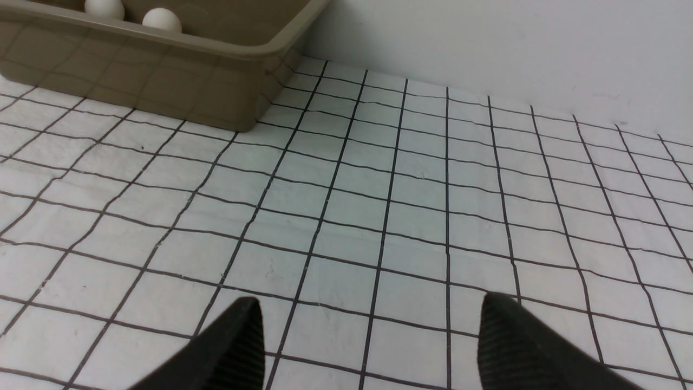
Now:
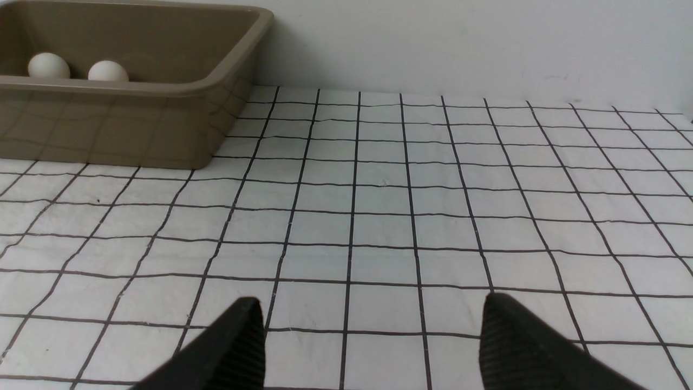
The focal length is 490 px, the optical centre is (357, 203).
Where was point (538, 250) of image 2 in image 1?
[569, 267]
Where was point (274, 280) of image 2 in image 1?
[307, 254]
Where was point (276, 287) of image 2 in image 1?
[308, 261]
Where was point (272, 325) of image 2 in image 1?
[301, 297]
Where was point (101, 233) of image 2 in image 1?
[143, 181]
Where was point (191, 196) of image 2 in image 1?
[233, 158]
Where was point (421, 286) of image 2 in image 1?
[449, 284]
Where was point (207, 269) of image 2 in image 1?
[243, 232]
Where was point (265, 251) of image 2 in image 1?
[300, 224]
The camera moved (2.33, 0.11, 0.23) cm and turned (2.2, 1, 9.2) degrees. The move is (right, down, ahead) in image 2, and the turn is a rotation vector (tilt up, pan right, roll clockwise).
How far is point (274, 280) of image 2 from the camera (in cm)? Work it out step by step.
In image 1: (307, 254)
Lens distortion: small
With the camera's turn undone = (307, 254) rotated by (-2.2, -1, -9.2) degrees = (308, 281)
Disparity in x = 308 - 274 = 34 px
Pixels from centre = 308 - 357 = -49 px
Depth = (focal length * move right - pixels from centre * move ahead) / disparity = (490 * 2.33 - (-49) * 0.23) / 34 = (1141.7 - (-11.27)) / 34 = 1152.97 / 34 = 33.9 cm
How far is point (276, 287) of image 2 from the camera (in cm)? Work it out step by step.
In image 1: (308, 261)
Lens distortion: small
With the camera's turn undone = (308, 261) rotated by (-2.2, -1, -9.2) degrees = (311, 288)
Disparity in x = 311 - 276 = 35 px
Pixels from centre = 311 - 357 = -46 px
Depth = (focal length * move right - pixels from centre * move ahead) / disparity = (490 * 2.33 - (-46) * 0.23) / 35 = (1141.7 - (-10.58)) / 35 = 1152.28 / 35 = 32.9 cm
